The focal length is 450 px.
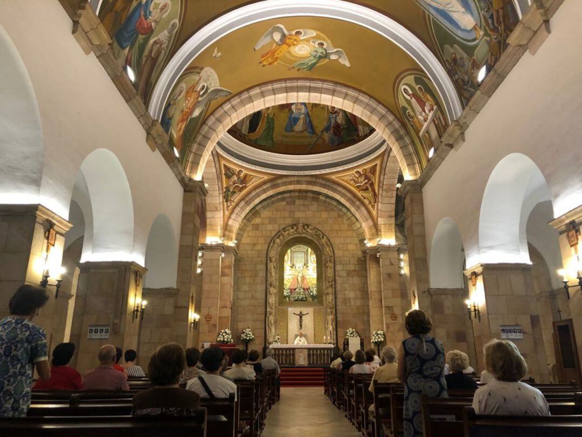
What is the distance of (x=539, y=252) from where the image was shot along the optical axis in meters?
12.9

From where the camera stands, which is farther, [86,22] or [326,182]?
[326,182]

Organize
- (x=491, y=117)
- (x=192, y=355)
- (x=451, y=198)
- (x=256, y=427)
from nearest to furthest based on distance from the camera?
(x=192, y=355) → (x=256, y=427) → (x=491, y=117) → (x=451, y=198)

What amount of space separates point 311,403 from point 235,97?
811 centimetres

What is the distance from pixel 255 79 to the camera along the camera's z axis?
12.3m

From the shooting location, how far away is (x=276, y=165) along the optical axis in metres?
19.0

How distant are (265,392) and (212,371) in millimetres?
4515

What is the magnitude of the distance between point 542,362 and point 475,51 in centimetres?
558

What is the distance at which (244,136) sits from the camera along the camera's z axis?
59.5ft

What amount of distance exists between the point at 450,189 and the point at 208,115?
21.5 feet

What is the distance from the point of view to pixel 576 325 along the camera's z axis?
561cm

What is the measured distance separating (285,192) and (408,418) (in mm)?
17223

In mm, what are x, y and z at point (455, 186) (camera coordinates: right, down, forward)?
(3482, -680, 9500)

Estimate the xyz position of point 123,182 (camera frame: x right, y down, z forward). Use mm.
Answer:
(-2982, -646, 7953)

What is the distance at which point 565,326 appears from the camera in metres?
8.16

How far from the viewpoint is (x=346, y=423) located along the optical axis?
738 centimetres

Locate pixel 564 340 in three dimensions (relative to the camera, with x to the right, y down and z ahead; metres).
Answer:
(5.06, 2.25, 8.29)

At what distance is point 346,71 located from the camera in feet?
39.4

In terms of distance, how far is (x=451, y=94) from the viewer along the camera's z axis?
366 inches

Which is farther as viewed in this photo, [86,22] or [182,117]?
[182,117]

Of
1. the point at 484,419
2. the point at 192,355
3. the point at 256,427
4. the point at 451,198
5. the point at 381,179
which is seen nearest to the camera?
the point at 484,419

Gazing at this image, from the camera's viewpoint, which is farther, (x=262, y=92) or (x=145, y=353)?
(x=262, y=92)

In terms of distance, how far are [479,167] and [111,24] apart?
671 centimetres
